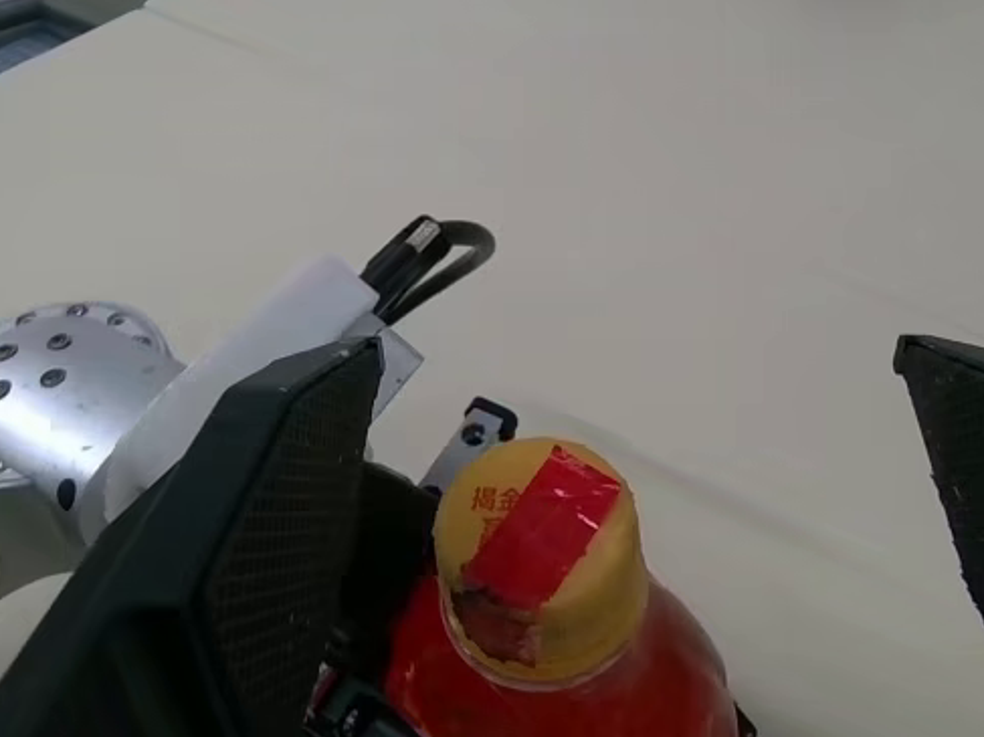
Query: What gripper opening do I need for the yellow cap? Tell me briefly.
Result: Just about 27 mm.
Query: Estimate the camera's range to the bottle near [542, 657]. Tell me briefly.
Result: I'd estimate 104 mm.
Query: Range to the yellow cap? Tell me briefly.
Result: 101 mm, roughly.
